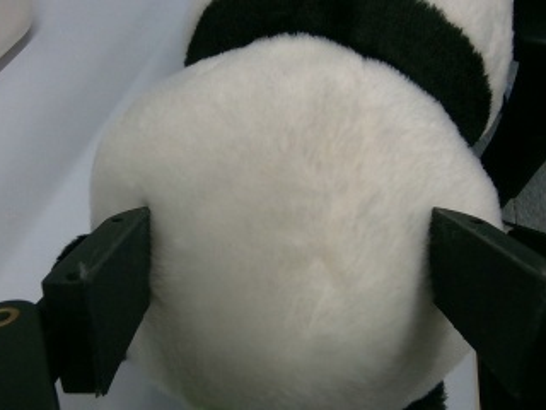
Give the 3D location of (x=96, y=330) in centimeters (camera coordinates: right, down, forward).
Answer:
(-3.1, 2.2, 6.4)

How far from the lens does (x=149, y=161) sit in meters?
0.09

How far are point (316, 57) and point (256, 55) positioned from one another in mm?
16

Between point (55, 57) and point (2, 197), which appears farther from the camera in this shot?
point (55, 57)

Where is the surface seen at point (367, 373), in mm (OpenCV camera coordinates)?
(22, 39, 87)

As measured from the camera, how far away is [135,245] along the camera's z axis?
3.26 inches

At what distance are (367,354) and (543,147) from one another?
44.7cm

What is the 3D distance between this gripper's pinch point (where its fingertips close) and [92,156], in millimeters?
152

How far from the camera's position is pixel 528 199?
3.765 ft

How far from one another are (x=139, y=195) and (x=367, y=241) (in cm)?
5.8

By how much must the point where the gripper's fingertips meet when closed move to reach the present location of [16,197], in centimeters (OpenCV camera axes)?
(-14.3, -1.2, 7.9)

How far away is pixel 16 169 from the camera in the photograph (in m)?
0.20

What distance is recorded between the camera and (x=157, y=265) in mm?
93

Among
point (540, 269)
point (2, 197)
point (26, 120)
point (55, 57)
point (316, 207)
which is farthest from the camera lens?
point (55, 57)

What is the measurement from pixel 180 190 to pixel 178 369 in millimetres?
48

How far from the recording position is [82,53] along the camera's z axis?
0.25m

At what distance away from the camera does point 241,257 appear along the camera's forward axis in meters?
0.09

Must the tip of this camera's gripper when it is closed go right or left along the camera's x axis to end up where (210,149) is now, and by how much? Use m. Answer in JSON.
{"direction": "left", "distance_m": 0.020}

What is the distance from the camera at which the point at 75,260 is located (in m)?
0.07

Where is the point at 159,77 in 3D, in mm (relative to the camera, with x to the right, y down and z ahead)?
(-79, -88, 252)

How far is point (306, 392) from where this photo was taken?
0.09 metres

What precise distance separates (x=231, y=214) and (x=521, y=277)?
0.06 meters

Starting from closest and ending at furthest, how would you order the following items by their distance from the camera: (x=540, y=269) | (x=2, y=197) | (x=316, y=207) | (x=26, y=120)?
(x=540, y=269) < (x=316, y=207) < (x=2, y=197) < (x=26, y=120)

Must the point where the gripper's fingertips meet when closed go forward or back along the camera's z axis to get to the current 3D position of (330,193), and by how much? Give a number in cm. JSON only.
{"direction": "back", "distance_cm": 2.7}

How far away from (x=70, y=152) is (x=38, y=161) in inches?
0.70

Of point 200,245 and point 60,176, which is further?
point 60,176
